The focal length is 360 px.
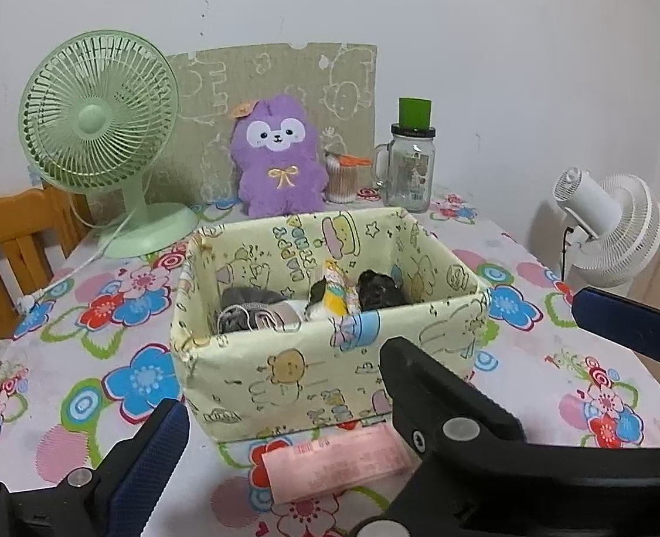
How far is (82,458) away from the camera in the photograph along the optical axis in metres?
0.197

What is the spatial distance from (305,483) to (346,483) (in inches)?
1.01

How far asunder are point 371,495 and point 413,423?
15.9 cm

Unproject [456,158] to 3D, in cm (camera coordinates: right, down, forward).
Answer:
(26.1, -23.2, 69.6)

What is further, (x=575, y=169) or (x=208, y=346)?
(x=575, y=169)

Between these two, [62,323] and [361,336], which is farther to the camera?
[62,323]

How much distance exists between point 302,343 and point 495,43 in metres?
0.733

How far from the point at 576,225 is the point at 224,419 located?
2.589 feet

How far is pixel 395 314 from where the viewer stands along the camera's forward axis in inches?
7.63

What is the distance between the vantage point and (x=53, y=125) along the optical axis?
314mm

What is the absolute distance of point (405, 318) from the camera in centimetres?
19.5

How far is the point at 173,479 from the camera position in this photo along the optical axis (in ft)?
0.637

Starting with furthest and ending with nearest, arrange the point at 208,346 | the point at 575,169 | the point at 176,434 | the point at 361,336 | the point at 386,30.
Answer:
the point at 575,169, the point at 386,30, the point at 361,336, the point at 208,346, the point at 176,434

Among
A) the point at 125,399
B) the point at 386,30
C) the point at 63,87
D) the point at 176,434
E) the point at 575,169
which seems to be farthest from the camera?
the point at 575,169

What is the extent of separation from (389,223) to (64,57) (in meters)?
0.423

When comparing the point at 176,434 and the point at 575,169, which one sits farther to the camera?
the point at 575,169

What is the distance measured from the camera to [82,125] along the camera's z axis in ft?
1.055

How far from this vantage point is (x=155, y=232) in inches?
19.17

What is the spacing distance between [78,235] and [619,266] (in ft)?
3.519

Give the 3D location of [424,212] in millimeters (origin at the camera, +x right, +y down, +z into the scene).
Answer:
(157, -95, 583)

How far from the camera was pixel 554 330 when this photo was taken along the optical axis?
324 millimetres

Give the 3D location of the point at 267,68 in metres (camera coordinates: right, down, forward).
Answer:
(-0.104, -0.345, 0.544)

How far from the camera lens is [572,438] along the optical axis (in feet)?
0.692
